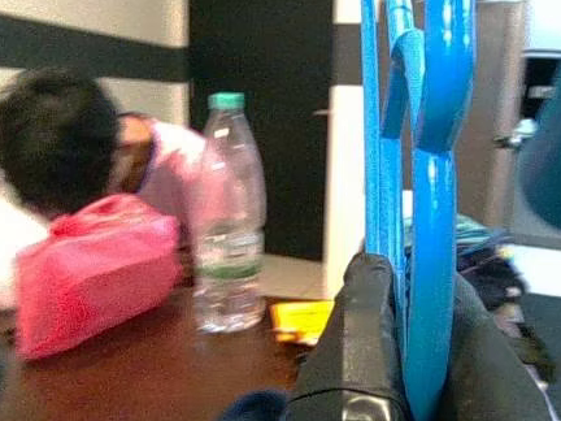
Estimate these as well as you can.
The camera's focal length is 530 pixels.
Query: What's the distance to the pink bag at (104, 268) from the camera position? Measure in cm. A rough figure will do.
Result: 55 cm
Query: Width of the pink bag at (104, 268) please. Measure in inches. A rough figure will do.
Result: 5 in
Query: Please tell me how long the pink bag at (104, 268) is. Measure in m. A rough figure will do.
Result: 0.19 m
